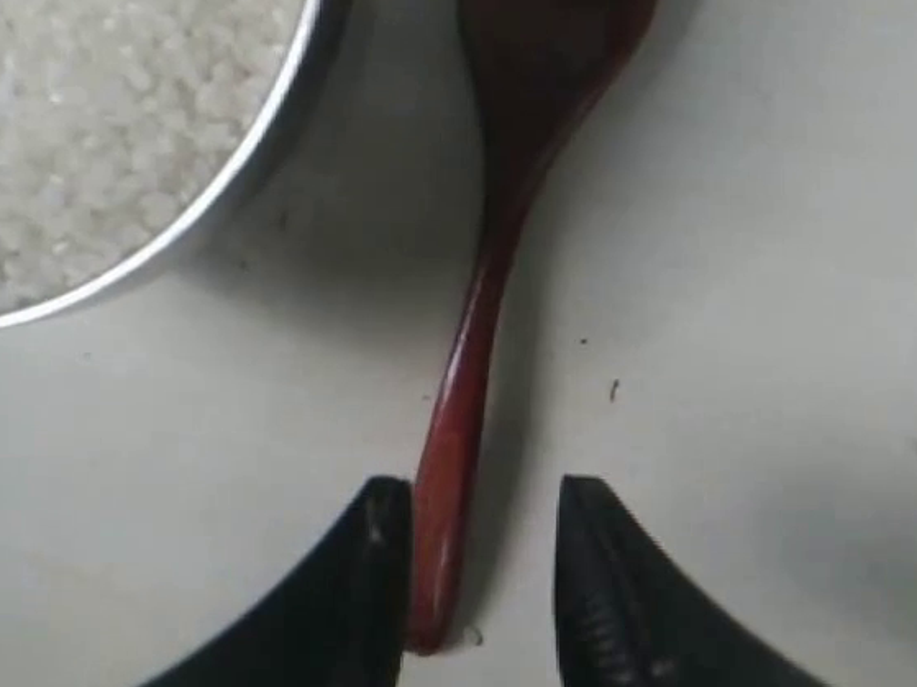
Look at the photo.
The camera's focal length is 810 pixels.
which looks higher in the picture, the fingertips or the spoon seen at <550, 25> the spoon seen at <550, 25>
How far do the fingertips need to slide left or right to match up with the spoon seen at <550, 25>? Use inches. 0.5 inches right
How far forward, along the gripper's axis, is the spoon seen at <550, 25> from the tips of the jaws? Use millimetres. around 64 millimetres
